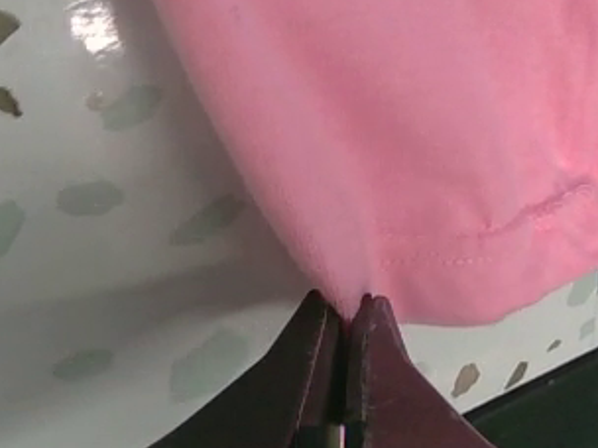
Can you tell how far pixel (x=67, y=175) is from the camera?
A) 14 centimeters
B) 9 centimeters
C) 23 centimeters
A)
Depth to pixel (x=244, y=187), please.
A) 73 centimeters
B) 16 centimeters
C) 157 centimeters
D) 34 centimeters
B)
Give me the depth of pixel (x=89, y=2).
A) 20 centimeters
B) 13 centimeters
B)
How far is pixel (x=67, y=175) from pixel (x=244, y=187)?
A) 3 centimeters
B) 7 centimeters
A)
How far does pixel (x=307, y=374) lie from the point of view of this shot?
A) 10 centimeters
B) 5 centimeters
A)
